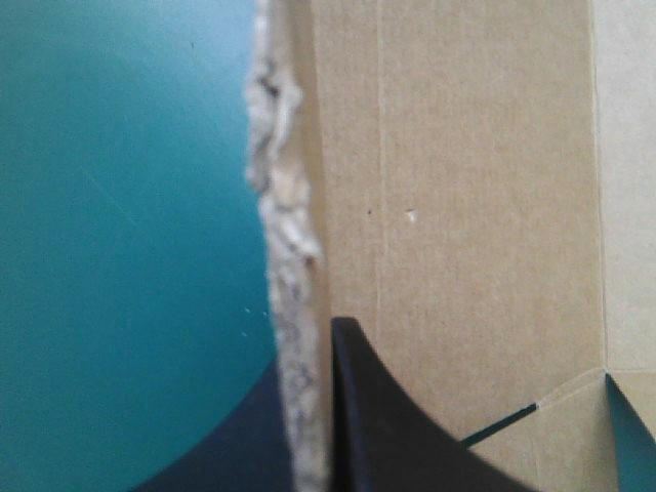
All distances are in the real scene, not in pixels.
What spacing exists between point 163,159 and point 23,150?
91mm

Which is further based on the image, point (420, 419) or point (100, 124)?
point (100, 124)

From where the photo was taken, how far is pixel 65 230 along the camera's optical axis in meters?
0.308

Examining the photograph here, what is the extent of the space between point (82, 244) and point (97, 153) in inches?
2.18

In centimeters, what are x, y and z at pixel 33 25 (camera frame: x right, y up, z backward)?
(-17.7, 11.9, -31.2)

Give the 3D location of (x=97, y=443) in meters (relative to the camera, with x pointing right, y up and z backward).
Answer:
(-0.133, -0.131, -0.302)

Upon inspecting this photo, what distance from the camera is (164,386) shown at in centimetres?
29.6

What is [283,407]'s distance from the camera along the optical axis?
0.079 metres

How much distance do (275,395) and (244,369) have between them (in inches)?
8.49

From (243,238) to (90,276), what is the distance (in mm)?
97

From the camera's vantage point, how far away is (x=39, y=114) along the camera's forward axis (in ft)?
1.021

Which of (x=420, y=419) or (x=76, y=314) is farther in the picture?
(x=76, y=314)

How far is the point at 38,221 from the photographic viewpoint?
31.0cm

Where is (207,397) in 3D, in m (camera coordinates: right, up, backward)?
(-0.066, -0.101, -0.291)

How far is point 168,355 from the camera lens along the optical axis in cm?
29.5

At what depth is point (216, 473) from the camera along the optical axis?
0.061 m

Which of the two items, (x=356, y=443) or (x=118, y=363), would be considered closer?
(x=356, y=443)

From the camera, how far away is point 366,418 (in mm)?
76

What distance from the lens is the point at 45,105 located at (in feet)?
1.019

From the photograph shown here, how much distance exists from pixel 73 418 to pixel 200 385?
8.3 cm
